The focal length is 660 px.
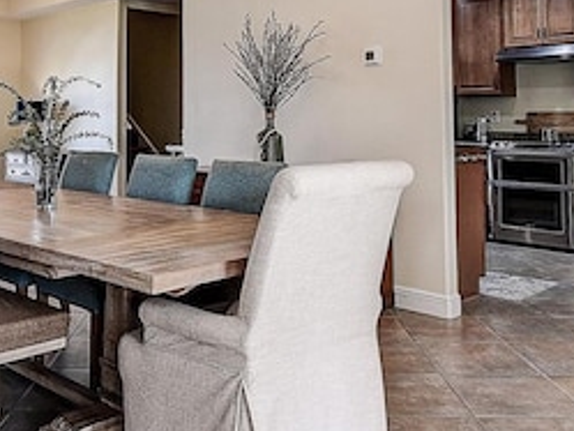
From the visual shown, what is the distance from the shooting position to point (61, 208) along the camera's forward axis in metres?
2.73

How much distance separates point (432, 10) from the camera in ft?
12.4

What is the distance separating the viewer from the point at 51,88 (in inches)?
109

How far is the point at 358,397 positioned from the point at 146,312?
0.65 meters

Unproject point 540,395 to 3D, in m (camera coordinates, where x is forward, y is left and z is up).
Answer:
(2.93, -0.98, -0.69)

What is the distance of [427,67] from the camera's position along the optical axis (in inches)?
152

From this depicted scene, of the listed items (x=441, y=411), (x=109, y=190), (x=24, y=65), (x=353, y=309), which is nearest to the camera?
(x=353, y=309)

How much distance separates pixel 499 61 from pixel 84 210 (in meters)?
4.98

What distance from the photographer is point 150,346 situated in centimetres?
189

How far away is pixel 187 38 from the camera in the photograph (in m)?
5.11

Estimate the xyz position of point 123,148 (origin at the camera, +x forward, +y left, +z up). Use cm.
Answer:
(720, 185, 76)

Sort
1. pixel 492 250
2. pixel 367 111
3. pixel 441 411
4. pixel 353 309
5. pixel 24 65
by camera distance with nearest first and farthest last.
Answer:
pixel 353 309 < pixel 441 411 < pixel 367 111 < pixel 492 250 < pixel 24 65

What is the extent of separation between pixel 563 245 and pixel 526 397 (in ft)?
11.3

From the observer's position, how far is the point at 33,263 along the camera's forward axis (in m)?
1.96

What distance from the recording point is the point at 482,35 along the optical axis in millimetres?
6618

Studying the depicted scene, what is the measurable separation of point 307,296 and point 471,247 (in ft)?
9.08

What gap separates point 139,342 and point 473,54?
5.62 meters

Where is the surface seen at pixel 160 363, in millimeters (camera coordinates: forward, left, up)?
(1868, 358, -396)

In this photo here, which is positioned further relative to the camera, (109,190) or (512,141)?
(512,141)

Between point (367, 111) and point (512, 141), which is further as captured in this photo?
point (512, 141)

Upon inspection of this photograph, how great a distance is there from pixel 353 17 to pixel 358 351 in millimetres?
2694

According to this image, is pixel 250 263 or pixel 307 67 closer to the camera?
pixel 250 263

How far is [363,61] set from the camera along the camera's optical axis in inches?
163
